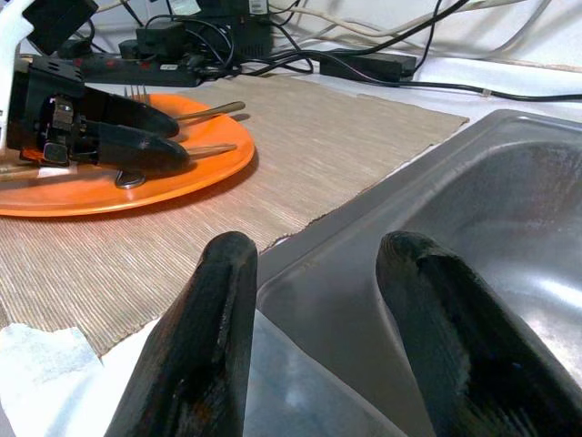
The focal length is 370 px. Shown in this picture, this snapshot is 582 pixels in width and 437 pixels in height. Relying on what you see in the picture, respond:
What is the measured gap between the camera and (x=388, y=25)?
0.554m

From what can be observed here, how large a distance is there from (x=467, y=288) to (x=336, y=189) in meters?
0.199

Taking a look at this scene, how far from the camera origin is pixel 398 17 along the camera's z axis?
1.770ft

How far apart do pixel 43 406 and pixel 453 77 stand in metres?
0.552

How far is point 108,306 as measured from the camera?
0.542ft

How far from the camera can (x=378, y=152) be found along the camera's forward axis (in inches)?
12.74

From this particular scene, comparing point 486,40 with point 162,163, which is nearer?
point 162,163

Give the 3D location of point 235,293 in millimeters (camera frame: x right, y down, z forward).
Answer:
(-12, 16, 73)

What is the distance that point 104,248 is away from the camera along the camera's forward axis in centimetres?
20.0

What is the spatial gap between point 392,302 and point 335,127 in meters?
0.300

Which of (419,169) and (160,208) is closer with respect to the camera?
(160,208)

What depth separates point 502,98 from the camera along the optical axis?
18.32 inches

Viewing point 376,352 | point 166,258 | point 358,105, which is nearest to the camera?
point 376,352

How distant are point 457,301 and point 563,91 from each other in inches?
19.58

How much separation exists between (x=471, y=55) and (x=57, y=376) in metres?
0.568

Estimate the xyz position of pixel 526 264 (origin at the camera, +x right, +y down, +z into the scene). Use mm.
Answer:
(264, 60, 408)

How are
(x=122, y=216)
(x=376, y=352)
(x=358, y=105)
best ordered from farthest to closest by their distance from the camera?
(x=358, y=105), (x=122, y=216), (x=376, y=352)

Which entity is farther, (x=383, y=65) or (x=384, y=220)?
(x=383, y=65)

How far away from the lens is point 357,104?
0.446m

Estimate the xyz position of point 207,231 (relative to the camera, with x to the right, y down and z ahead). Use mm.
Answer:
(-52, 12, 219)

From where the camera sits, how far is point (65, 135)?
21.6 centimetres

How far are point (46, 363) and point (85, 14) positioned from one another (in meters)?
0.199

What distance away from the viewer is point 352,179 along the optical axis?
280 millimetres
